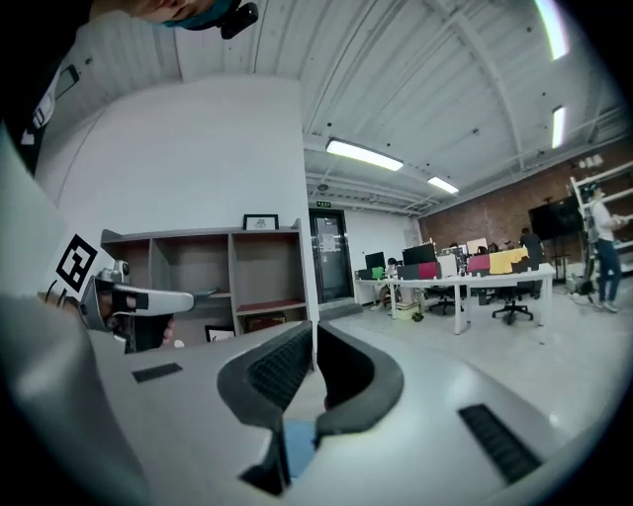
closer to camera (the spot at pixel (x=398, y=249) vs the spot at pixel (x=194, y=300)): spot at pixel (x=194, y=300)
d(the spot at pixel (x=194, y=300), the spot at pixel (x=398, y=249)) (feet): 15.6
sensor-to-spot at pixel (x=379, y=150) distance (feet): 6.7
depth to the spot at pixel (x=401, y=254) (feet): 13.7
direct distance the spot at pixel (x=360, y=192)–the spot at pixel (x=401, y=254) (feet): 7.5
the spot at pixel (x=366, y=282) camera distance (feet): 10.3
